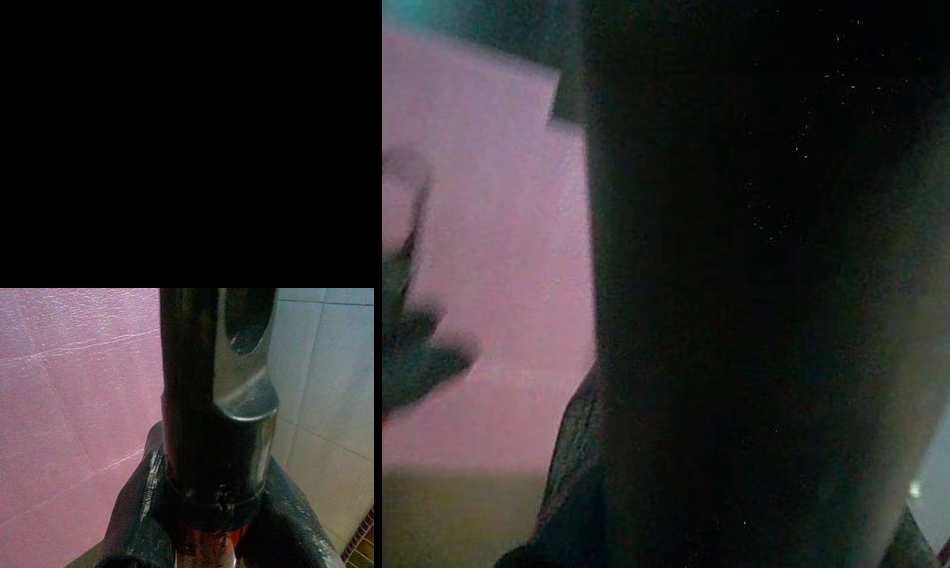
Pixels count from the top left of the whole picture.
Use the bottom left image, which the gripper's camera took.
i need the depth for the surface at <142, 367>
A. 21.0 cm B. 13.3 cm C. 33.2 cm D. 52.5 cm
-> C
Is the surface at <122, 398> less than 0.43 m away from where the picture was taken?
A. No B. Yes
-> B
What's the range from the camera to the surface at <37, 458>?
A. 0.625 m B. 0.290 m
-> B
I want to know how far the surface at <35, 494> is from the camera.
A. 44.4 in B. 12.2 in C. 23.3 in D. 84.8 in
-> B
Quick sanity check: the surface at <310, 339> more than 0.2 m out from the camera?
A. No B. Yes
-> B
